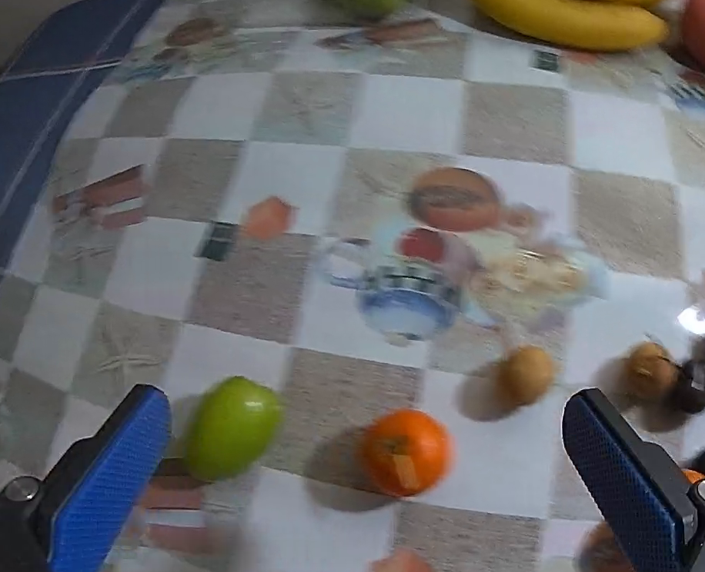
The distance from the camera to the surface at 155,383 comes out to 9.3 inches.
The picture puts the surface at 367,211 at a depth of 10.0 inches.
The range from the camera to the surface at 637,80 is 10.0 inches.
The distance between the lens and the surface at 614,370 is 7.7 inches.
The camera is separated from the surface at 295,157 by 10.9 inches.
